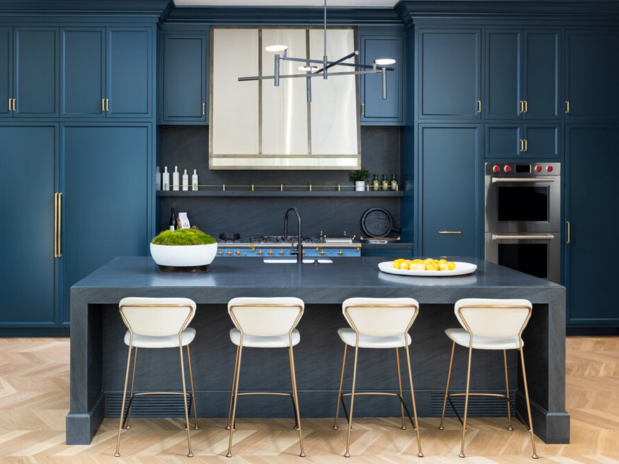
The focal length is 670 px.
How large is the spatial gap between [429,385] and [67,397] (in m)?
2.29

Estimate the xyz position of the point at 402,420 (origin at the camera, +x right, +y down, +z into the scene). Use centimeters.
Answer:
(52, 108, 394)

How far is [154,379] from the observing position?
153 inches

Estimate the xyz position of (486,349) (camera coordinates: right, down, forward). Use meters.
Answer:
(0.93, 0.62, 3.69)

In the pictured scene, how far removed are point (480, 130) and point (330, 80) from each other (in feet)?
4.65

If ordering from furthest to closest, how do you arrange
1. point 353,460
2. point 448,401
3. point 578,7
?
point 578,7, point 448,401, point 353,460

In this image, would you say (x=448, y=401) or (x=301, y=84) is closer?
(x=448, y=401)

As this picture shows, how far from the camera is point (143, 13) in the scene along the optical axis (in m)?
5.65

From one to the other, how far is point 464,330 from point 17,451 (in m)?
2.46

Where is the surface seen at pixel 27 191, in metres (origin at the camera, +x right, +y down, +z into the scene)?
(-2.49, -0.35, 5.67)

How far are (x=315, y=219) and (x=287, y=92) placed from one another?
1297 millimetres

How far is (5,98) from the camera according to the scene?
18.4 ft

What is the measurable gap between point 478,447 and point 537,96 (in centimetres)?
363

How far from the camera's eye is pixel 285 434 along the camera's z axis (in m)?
3.74

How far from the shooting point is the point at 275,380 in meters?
3.95

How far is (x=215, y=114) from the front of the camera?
6.05 m

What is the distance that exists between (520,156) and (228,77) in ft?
8.98

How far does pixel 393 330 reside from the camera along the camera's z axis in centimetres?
344

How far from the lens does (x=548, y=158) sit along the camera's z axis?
6225 mm

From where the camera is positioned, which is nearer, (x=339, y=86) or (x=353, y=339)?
(x=353, y=339)

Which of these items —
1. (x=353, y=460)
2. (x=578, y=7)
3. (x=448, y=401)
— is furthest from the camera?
(x=578, y=7)

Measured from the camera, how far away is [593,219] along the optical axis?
630 centimetres

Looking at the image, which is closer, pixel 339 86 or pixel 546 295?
pixel 546 295
